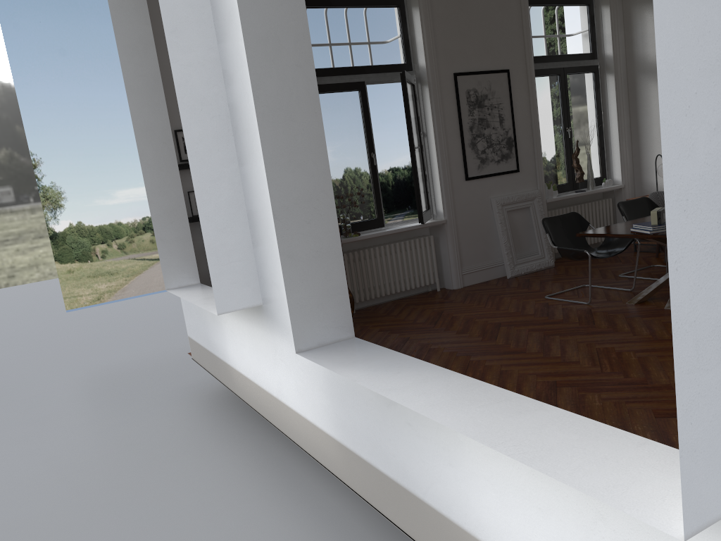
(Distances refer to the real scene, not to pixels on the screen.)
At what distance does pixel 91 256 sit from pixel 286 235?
7.28 m

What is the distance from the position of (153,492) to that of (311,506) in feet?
4.19

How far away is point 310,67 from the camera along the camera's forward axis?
266 centimetres

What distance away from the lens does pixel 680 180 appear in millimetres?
1034

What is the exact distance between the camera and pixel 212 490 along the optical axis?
4.36 meters

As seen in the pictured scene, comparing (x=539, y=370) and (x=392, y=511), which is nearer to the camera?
(x=392, y=511)

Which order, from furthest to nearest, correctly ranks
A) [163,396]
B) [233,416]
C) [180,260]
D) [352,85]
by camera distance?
[352,85]
[163,396]
[233,416]
[180,260]

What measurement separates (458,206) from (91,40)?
565cm

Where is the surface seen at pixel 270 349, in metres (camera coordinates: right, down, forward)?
(-0.59, 0.43, 4.06)

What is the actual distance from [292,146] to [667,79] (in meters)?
1.85

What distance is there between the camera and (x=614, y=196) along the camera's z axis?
947cm

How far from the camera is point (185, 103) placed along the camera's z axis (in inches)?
145

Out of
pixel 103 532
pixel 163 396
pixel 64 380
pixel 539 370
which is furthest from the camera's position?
pixel 64 380

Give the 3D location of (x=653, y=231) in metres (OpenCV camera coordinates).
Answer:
(2.53, -0.45, 5.39)

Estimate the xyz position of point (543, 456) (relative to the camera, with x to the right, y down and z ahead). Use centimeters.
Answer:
(44, 42, 151)

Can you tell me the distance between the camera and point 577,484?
4.48 ft

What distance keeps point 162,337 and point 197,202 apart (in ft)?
20.8

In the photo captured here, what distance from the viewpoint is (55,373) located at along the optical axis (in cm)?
829

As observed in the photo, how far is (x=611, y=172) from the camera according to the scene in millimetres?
9426

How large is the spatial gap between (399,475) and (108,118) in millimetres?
7959

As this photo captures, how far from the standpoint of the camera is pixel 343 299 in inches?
112

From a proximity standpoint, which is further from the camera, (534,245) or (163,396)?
(534,245)

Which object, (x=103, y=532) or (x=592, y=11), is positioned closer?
(x=103, y=532)
